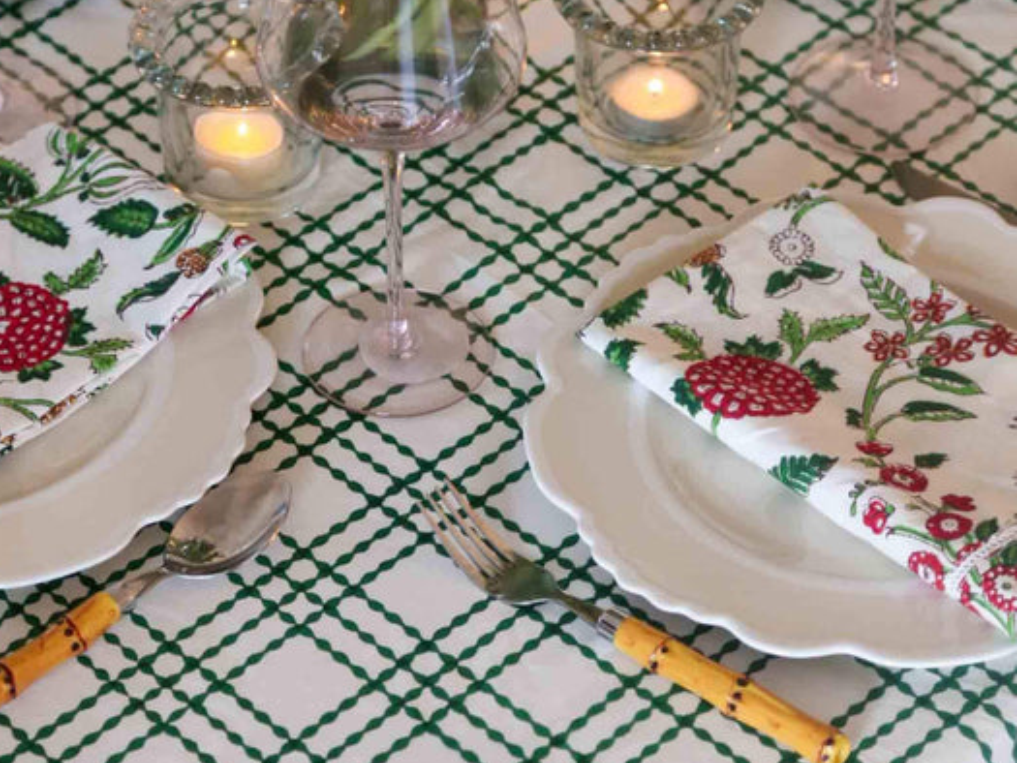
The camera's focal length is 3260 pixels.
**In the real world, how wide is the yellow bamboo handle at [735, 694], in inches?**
0.6 inches.

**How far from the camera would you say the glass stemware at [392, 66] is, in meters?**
1.167 meters.

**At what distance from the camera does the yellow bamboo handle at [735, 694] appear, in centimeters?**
113.2 centimeters.

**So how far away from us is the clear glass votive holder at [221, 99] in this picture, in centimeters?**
131.4 centimeters.

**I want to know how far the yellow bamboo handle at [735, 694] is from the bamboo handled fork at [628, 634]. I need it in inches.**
1.8 inches.

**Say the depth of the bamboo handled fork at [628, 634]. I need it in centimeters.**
115.4 centimeters.

